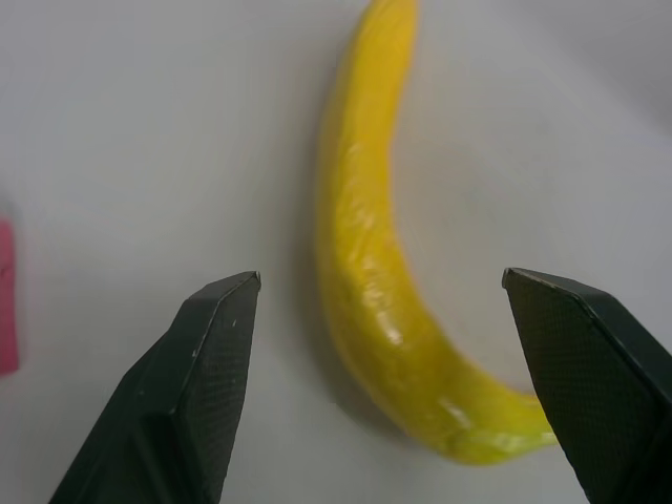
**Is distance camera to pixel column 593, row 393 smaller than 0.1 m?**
Yes

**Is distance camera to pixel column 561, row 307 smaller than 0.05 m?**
No

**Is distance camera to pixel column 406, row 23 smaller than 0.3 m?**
Yes

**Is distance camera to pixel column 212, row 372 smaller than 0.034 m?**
No

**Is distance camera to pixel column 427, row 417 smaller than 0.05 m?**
No

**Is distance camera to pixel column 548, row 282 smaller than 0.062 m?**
No

